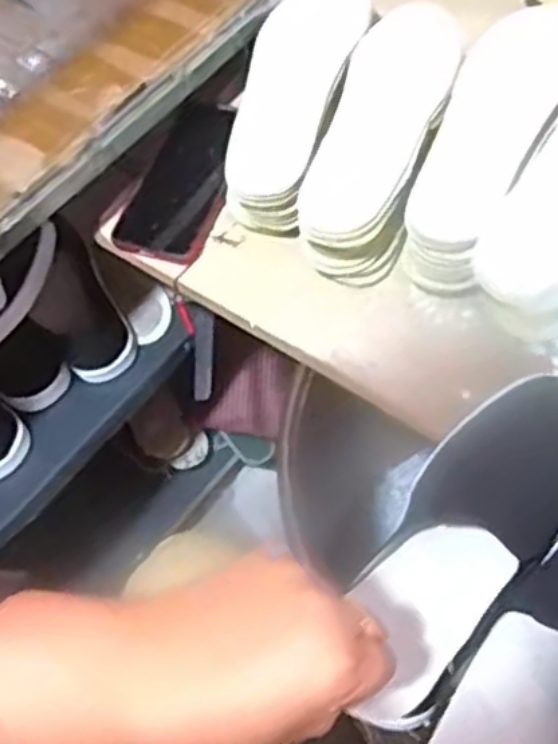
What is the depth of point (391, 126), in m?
0.626
